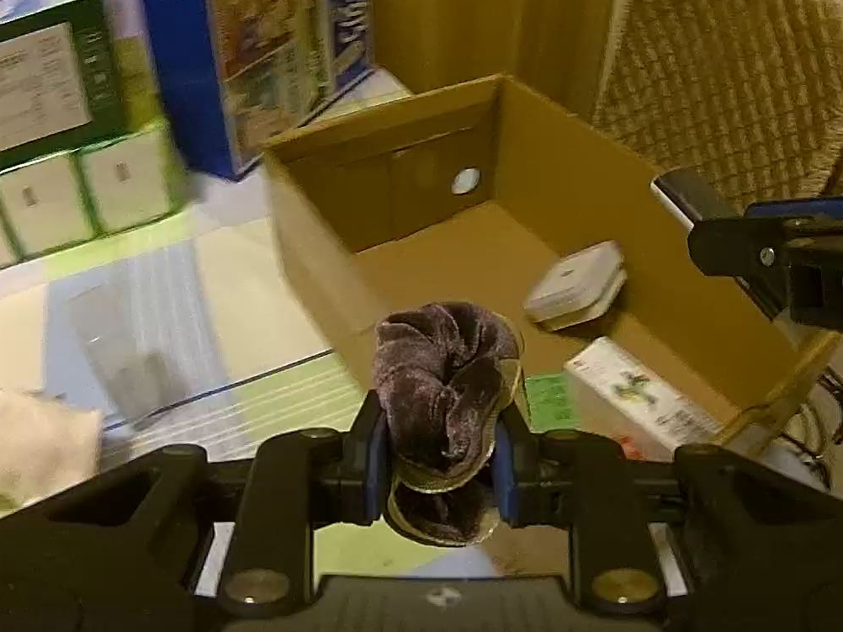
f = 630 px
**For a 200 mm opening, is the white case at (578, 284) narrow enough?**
yep

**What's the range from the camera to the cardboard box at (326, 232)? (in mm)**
It's 347 mm away.

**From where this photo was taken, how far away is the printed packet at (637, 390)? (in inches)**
About 15.5 in.

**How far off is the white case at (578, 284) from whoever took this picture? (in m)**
Approximately 0.429 m.

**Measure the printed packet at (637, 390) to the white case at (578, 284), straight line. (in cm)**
Roughly 8.4 cm.

